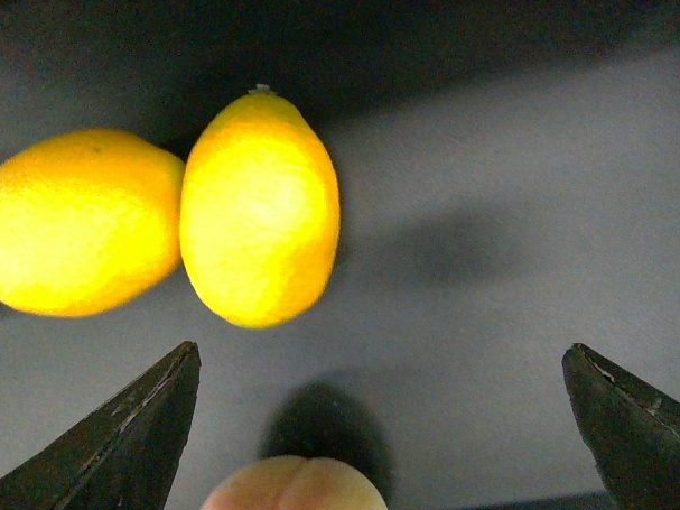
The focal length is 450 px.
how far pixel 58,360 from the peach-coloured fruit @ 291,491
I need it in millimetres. My estimate is 140 mm.
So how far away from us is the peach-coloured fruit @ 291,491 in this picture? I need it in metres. That's 0.161 m.
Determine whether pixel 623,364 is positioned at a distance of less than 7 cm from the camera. no
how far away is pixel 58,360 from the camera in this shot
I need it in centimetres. Pixel 58,360 sits about 22.0 cm away.
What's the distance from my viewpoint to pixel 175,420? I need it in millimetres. I'd say 87 mm.
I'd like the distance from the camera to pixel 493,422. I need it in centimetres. It's roughly 18.5 cm from the lens.
